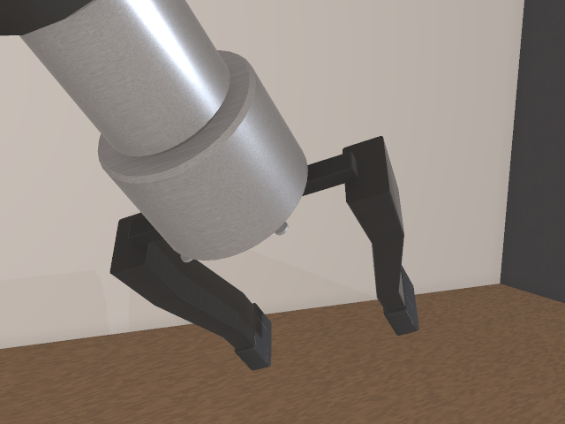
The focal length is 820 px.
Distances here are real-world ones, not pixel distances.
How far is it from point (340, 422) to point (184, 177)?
2.710m

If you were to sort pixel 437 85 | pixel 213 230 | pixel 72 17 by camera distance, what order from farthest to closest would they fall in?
pixel 437 85 > pixel 213 230 > pixel 72 17

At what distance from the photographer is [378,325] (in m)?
4.004

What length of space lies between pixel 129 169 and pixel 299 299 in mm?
3999

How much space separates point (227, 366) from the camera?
3.343m

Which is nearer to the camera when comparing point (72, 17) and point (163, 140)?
point (72, 17)

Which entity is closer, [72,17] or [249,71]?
[72,17]

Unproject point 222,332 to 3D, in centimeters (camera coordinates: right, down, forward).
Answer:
(-2.4, 4.8, 32.6)

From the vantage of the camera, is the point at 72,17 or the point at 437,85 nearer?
the point at 72,17

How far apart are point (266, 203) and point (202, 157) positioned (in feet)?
0.097

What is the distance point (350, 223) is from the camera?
4.309 m

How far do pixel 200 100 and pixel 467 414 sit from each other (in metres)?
2.907

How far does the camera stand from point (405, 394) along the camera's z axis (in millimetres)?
3120

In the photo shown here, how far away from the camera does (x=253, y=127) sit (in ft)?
0.789

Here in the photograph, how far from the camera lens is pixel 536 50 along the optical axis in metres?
4.673

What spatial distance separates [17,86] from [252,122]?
10.749 feet

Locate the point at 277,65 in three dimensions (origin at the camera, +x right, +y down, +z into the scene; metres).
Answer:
(-0.023, -0.701, 3.928)

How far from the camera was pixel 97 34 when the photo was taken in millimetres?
206

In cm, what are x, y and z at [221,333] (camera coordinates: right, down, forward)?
(-2.4, 4.8, 32.6)

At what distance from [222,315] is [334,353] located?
329.3cm

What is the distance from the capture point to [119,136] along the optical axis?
0.233 meters

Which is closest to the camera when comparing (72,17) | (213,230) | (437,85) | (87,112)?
(72,17)

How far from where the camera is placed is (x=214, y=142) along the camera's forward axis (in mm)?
233
